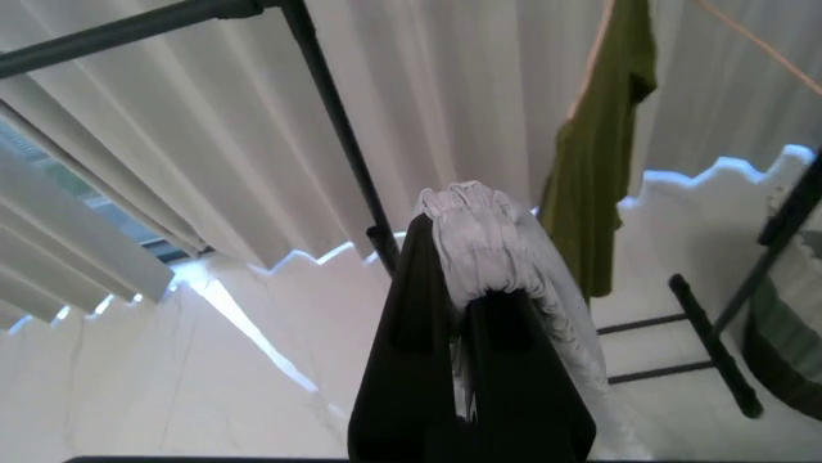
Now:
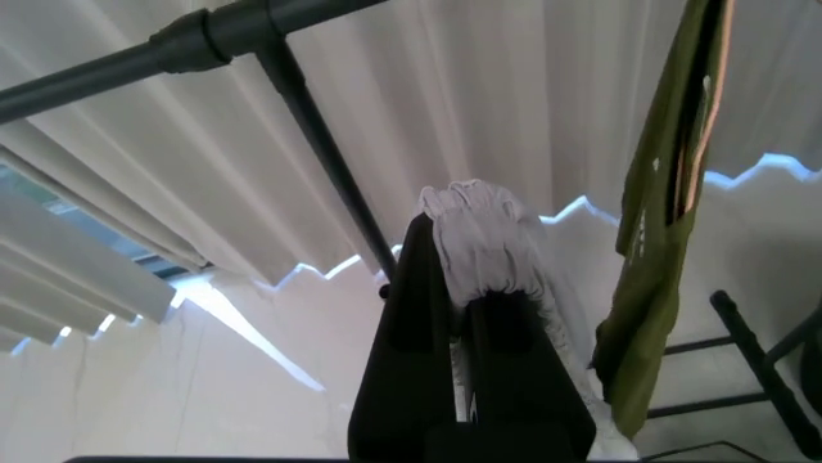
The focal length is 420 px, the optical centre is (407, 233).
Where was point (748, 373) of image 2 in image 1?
[698, 344]
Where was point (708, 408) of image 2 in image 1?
[662, 375]
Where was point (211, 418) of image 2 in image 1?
[204, 389]
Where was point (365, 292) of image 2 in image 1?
[357, 279]
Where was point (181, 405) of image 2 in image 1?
[176, 378]
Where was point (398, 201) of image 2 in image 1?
[389, 191]
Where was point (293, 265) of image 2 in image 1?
[288, 251]
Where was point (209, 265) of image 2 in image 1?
[208, 250]
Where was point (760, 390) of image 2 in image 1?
[708, 358]
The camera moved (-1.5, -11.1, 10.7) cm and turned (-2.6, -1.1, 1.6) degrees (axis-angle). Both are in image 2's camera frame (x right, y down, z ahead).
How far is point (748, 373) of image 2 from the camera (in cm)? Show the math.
Same point in image 1: (698, 344)
Lens distortion: small
Without the rotation = (698, 344) rotated by (2.6, 1.1, -1.6) degrees = (710, 317)
Disparity in y = 317 - 373 = -56 px
Pixels from centre = 317 - 233 = 84 px
Depth = (focal length · move down - pixels from centre · move ahead) / disparity = (420 · (-11.1) - 84 · 10.7) / (-56) = (-4662 - 898.8) / (-56) = -5560.8 / (-56) = 99.3 cm
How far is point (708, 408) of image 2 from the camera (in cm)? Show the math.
Same point in image 1: (662, 375)
Lens distortion: small
Without the rotation = (662, 375) rotated by (2.6, 1.1, -1.6) degrees = (673, 348)
Disparity in y = 348 - 408 = -60 px
Pixels from centre = 348 - 233 = 115 px
Depth = (focal length · move down - pixels from centre · move ahead) / disparity = (420 · (-11.1) - 115 · 10.7) / (-60) = (-4662 - 1230.5) / (-60) = -5892.5 / (-60) = 98.2 cm
